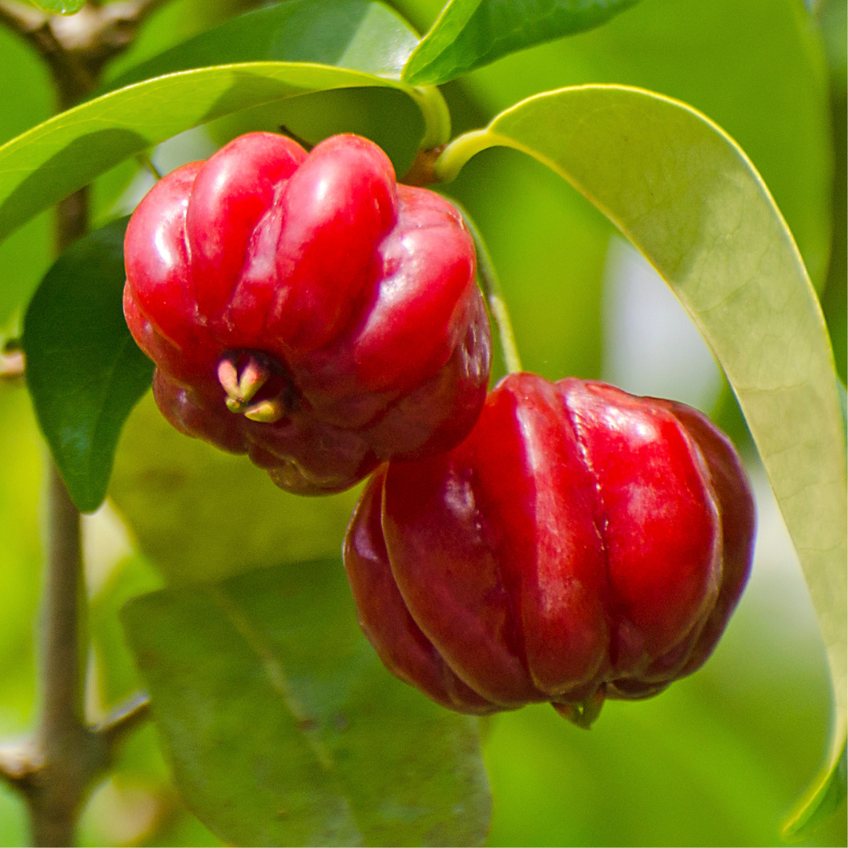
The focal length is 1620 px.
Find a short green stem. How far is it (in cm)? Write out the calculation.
Position in the image: (495, 297)
Edges: (454, 200), (517, 371)
Size in pixels = sqrt((517 - 454)^2 + (371 - 200)^2) = 182 px
Physical size: about 1.3 cm
Depth = focal length * physical size / size in pixels = 1620 * 1.3 / 182 = 11.6 cm
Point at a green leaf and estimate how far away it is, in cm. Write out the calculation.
Position in the image: (85, 360)
Edges: (82, 510), (87, 235)
Size in pixels = sqrt((87 - 82)^2 + (510 - 235)^2) = 275 px
Physical size: about 1.9 cm
Depth = focal length * physical size / size in pixels = 1620 * 1.9 / 275 = 11.2 cm
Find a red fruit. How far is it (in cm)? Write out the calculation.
Position in the image: (554, 550)
Edges: (358, 608), (748, 496)
Size in pixels = sqrt((748 - 358)^2 + (608 - 496)^2) = 406 px
Physical size: about 2.6 cm
Depth = focal length * physical size / size in pixels = 1620 * 2.6 / 406 = 10.4 cm
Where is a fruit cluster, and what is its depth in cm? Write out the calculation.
Position in the image: (467, 473)
Edges: (158, 184), (696, 667)
Size in pixels = sqrt((696 - 158)^2 + (667 - 184)^2) = 723 px
Physical size: about 4.4 cm
Depth = focal length * physical size / size in pixels = 1620 * 4.4 / 723 = 9.9 cm
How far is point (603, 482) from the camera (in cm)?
10.3
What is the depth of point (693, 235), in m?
0.104
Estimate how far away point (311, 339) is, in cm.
9.0
